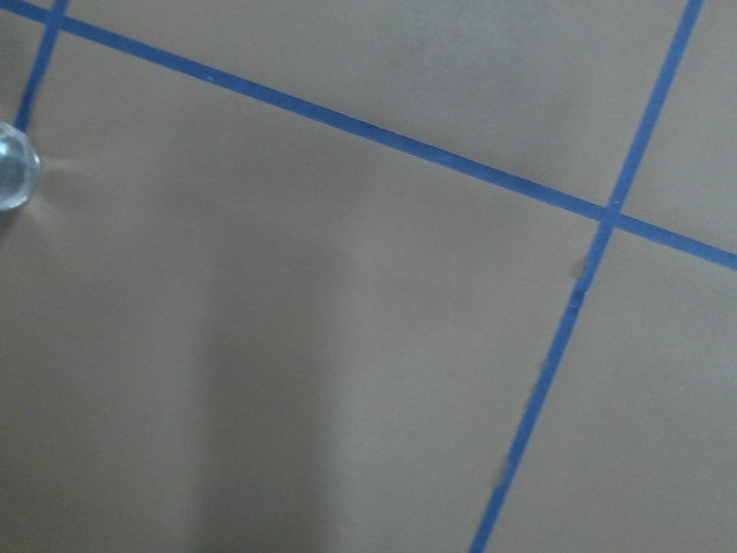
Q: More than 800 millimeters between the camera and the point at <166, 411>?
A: No
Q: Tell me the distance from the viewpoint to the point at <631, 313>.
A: 371 millimeters
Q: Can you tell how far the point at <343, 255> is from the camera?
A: 369 millimeters
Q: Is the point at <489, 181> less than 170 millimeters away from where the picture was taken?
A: No
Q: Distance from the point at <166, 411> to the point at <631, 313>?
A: 334 millimeters
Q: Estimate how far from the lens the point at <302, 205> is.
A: 367 millimeters
